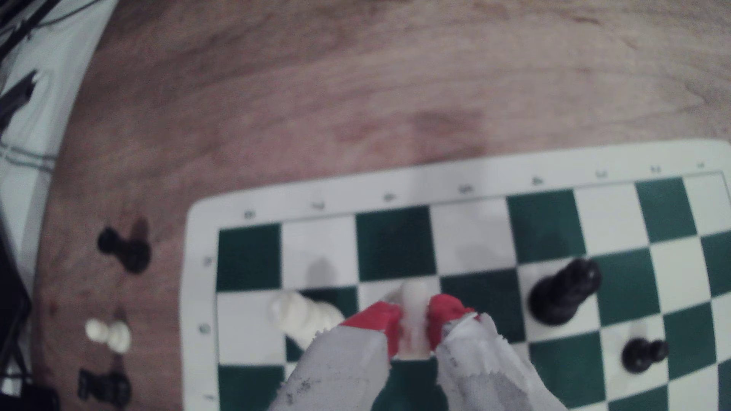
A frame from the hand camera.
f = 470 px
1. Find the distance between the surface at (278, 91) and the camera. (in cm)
28.0
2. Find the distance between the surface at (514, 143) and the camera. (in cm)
24.4
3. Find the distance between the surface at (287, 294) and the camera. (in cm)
16.7
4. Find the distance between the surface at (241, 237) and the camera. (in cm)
24.2
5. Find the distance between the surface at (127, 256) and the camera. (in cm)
22.9
